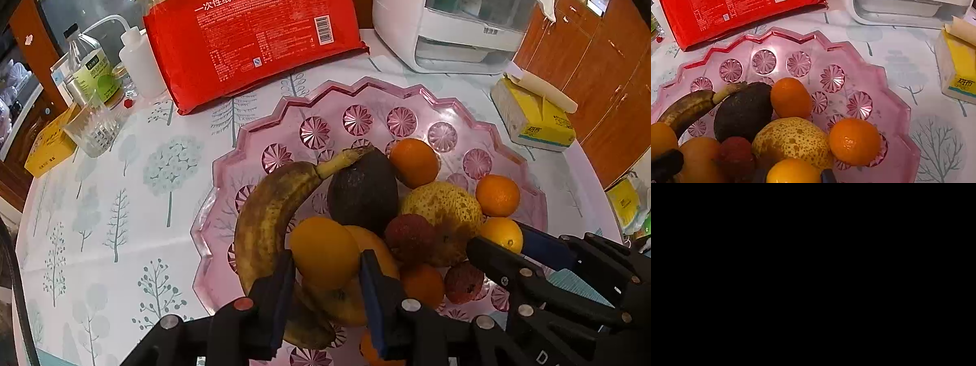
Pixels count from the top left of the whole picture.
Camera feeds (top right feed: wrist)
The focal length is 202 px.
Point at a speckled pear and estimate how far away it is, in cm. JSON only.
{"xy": [789, 140], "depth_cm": 14.8}
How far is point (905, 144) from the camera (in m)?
0.132
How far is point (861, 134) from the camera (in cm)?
13.6
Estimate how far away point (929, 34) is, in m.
0.273
